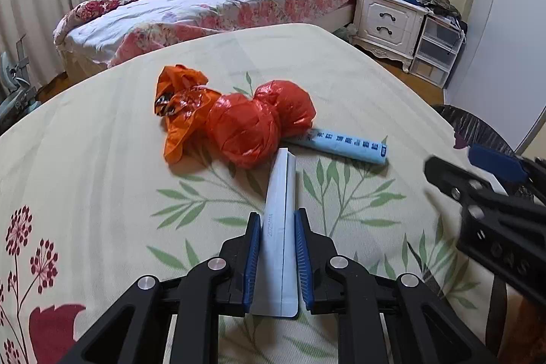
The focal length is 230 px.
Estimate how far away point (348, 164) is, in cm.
15.7
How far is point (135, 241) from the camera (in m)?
0.117
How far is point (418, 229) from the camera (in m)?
0.124
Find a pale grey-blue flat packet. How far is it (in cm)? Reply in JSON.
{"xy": [280, 203], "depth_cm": 12.1}
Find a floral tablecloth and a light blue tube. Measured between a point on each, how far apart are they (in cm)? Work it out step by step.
Floral tablecloth: pixel (85, 172), depth ≈ 14.7 cm
Light blue tube: pixel (346, 146), depth ≈ 15.4 cm
Gap in the image plane ≈ 21.1 cm
Depth gap = 15.4 - 14.7 = 0.7 cm
Distance = sqrt(gap in the image plane^2 + depth gap^2) = sqrt(21.1^2 + 0.7^2) = 21.1 cm
